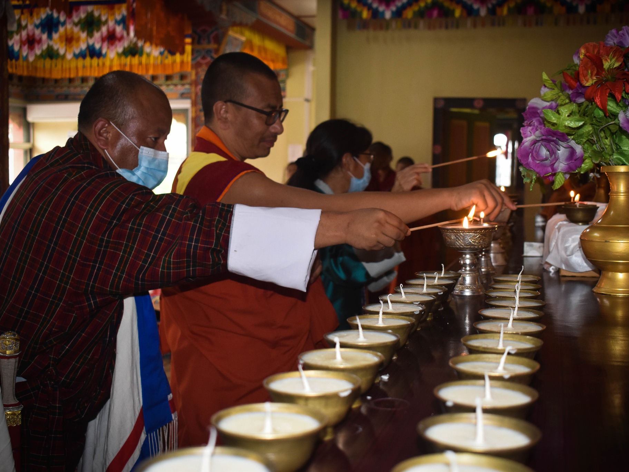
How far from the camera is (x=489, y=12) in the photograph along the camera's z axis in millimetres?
5696

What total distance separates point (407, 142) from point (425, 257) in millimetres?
2535

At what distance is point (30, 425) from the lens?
136cm

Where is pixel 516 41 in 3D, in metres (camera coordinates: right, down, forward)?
(1.98, -1.90, 6.09)

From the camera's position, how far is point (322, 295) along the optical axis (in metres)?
1.88

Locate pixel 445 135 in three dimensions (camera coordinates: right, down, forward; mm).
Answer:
(1338, -1025, 6363)

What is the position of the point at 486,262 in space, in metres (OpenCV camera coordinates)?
(0.64, 0.10, 2.32)

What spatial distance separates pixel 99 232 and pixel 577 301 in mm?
1245

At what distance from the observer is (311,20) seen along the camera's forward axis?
8813 mm

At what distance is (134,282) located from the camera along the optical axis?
118cm

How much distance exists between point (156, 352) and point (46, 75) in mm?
7438

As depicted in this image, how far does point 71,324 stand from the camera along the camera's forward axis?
1290 millimetres

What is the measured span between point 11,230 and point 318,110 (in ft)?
16.4

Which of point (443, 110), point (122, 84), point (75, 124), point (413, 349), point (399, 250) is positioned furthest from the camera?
point (75, 124)

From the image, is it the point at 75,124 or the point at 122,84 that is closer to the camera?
the point at 122,84

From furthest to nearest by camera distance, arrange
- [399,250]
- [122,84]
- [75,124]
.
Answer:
1. [75,124]
2. [399,250]
3. [122,84]

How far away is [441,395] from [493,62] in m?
5.90

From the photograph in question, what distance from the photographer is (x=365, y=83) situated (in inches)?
250

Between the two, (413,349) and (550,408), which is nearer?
(550,408)

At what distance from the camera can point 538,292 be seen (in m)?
1.56

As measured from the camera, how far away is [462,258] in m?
1.80

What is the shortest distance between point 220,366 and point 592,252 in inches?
41.1

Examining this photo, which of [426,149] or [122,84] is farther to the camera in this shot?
[426,149]
